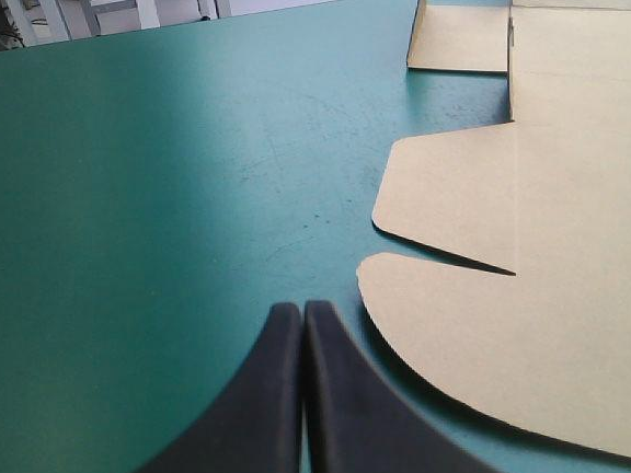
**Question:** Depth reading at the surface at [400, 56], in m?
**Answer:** 0.601

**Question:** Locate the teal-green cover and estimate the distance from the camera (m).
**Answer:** [150, 184], 0.453 meters

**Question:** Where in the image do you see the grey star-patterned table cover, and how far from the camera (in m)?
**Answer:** Not visible.

